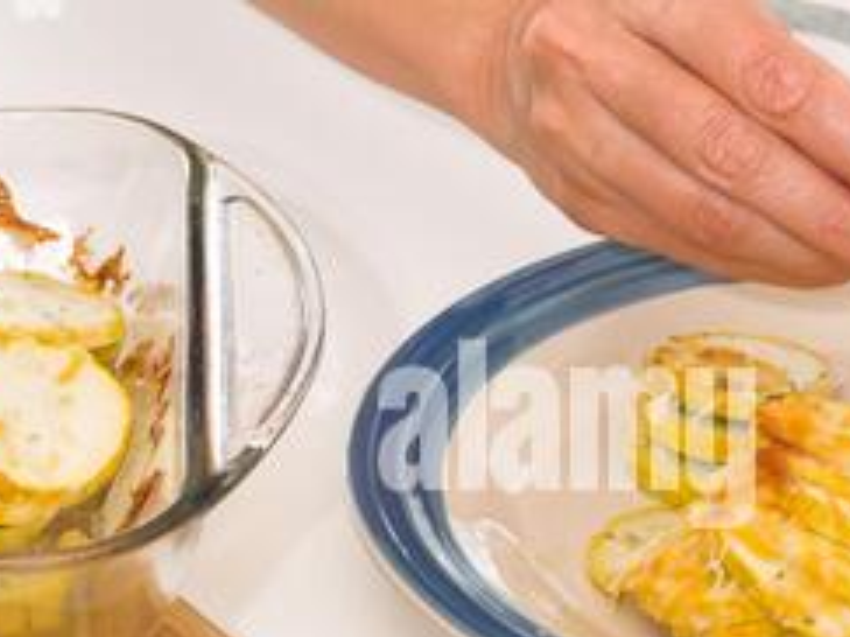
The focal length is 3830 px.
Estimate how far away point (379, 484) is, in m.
0.842
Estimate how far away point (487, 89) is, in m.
0.949
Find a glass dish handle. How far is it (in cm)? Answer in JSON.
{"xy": [236, 313], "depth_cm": 87.7}
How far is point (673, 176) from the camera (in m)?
0.867
